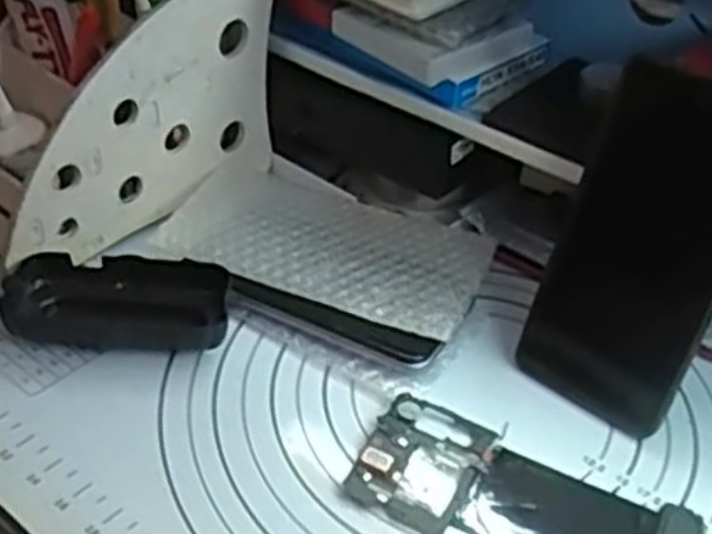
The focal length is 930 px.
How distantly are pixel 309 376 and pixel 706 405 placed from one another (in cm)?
19.2

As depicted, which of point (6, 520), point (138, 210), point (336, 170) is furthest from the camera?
point (336, 170)

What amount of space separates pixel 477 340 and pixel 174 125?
20.2 cm

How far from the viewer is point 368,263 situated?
0.49 m

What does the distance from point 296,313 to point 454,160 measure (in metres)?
0.12

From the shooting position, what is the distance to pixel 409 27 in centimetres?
47.7

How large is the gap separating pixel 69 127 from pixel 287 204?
0.440ft

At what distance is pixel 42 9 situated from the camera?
46.1 centimetres

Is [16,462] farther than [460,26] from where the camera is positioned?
No

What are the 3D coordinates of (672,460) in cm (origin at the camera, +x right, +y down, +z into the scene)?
(14.4, 8.8, 42.7)

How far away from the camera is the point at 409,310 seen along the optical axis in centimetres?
46.6

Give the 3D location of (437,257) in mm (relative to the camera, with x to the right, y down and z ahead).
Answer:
(43, -5, 499)

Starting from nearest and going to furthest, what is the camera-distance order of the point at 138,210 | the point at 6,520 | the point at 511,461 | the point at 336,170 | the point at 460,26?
the point at 6,520 → the point at 511,461 → the point at 460,26 → the point at 138,210 → the point at 336,170

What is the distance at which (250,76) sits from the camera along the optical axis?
53.9 cm

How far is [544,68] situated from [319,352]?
20.8cm

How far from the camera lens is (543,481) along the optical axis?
0.42 meters

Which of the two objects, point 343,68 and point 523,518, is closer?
point 523,518

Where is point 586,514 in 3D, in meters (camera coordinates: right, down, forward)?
(0.099, 0.107, 0.404)

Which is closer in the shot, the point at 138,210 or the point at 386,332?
the point at 386,332

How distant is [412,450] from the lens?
42.0 cm

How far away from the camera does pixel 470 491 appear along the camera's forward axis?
16.09 inches

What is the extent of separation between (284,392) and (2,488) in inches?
5.29

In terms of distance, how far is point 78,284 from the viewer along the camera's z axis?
0.48 m
